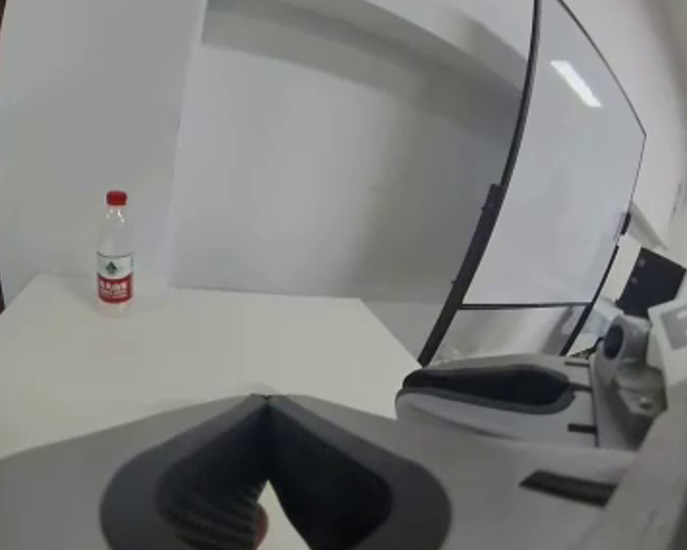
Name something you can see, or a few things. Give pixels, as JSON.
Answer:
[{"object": "water bottle", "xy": [115, 248]}]

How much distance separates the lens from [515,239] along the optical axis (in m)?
0.81

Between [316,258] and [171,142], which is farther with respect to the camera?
[316,258]

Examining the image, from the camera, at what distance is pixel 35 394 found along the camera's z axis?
0.21m

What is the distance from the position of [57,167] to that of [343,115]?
2.316 feet

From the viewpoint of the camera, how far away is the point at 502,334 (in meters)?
1.65

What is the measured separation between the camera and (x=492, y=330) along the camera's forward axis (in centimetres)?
157.2

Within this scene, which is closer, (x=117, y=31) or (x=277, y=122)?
(x=117, y=31)

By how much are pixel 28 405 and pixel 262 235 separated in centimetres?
67.1

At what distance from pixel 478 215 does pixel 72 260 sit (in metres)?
1.34

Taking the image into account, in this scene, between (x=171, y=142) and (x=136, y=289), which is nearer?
(x=171, y=142)

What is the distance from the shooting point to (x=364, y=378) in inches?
20.17

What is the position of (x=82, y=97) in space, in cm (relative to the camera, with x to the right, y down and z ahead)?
(-43.2, -31.9, 31.7)

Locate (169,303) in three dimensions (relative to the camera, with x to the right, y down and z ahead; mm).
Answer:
(-334, 60, 499)

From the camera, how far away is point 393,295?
114.4 cm

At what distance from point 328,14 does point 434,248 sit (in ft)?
2.77

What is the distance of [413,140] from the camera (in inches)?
34.90

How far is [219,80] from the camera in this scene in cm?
56.2
